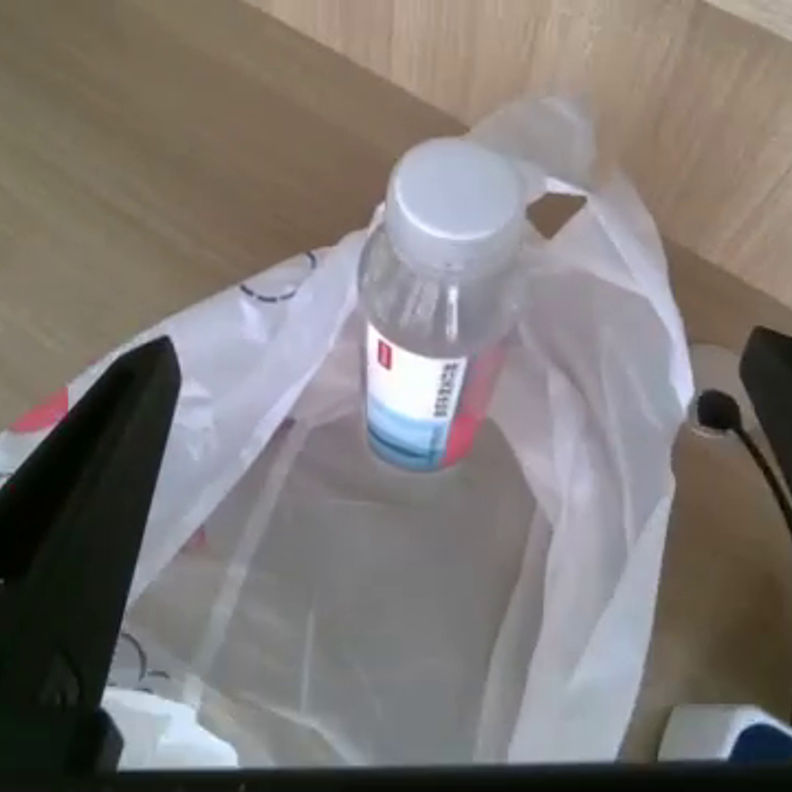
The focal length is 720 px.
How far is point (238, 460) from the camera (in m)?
0.290
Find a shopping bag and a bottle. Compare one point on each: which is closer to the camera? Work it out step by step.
Shopping bag: pixel (390, 617), depth ≈ 32.9 cm
Bottle: pixel (443, 249), depth ≈ 21.2 cm
Depths: 21.2 < 32.9
Answer: bottle
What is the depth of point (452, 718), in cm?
31.4
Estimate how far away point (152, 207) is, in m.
0.438
